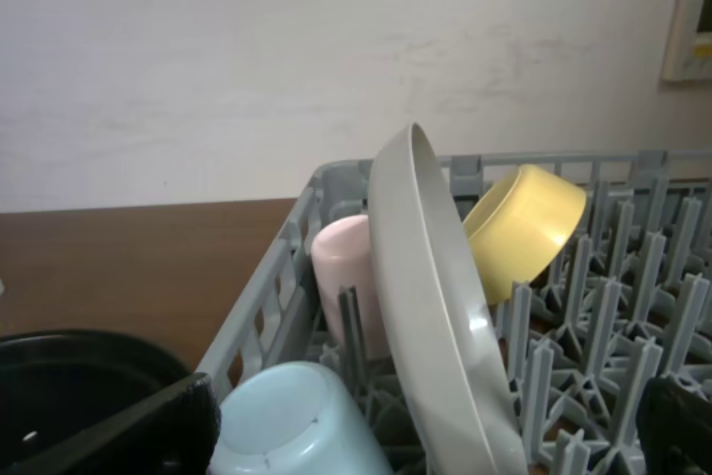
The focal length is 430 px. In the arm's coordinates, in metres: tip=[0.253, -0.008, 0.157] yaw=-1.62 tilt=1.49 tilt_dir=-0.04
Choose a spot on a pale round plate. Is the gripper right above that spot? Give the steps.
Pale round plate: at (442, 338)
Going straight down, the gripper lands: below the picture
Offset right in the picture ≈ 0.005 m
Offset up in the picture ≈ 0.029 m
Picture right, in the arm's axes = (cos(yaw), sin(yaw)) = (cos(-1.62), sin(-1.62)) = (-0.049, -0.999)
Picture up, in the arm's axes = (-sin(yaw), cos(yaw)) = (0.999, -0.049)
Move = offset right × picture right + offset up × picture up = 0.005 × (-0.049, -0.999) + 0.029 × (0.999, -0.049) = (0.029, -0.006) m
Goal = tip + move = (0.253, -0.008) + (0.029, -0.006) = (0.282, -0.014) m
Length of the move = √(0.029² + (-0.006)²) = 0.030 m
Lined up (within 0.02 m)? 0.030 ≥ 0.02, so no
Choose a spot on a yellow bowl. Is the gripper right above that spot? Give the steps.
Yellow bowl: at (522, 220)
Going straight down, the gripper lands: below the picture
Offset right in the picture ≈ 0.064 m
Offset up in the picture ≈ 0.202 m
Picture right, in the arm's axes = (cos(yaw), sin(yaw)) = (cos(-1.62), sin(-1.62)) = (-0.049, -0.999)
Picture up, in the arm's axes = (-sin(yaw), cos(yaw)) = (0.999, -0.049)
Move = offset right × picture right + offset up × picture up = 0.064 × (-0.049, -0.999) + 0.202 × (0.999, -0.049) = (0.199, -0.074) m
Goal = tip + move = (0.253, -0.008) + (0.199, -0.074) = (0.452, -0.082) m
Length of the move = √(0.199² + (-0.074)²) = 0.212 m
Lined up (within 0.02 m)? 0.212 ≥ 0.02, so no
